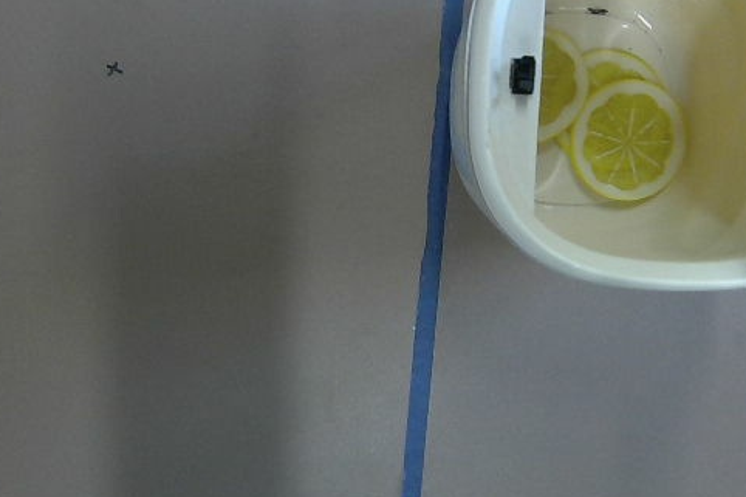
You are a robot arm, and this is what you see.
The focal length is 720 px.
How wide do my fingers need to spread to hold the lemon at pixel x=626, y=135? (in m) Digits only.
0.057
